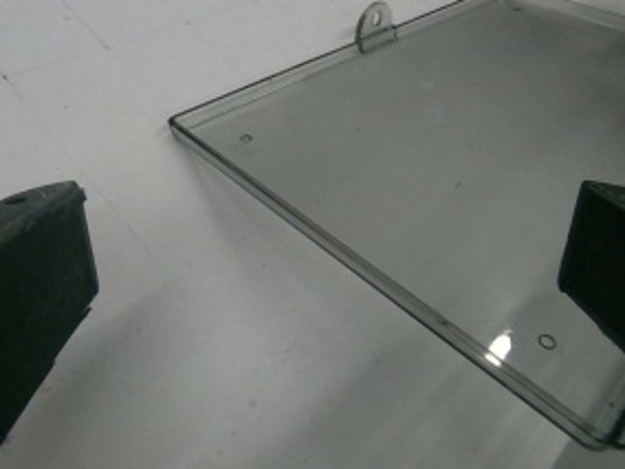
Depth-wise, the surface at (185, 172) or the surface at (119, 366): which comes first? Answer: surface at (119, 366)
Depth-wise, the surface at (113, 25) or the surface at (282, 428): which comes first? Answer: surface at (282, 428)
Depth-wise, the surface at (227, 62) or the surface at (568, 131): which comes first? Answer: surface at (227, 62)
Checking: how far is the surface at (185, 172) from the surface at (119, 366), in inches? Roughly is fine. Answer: 2
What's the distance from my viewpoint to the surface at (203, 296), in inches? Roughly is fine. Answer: 4
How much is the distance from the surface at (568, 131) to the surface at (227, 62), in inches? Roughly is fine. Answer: 5
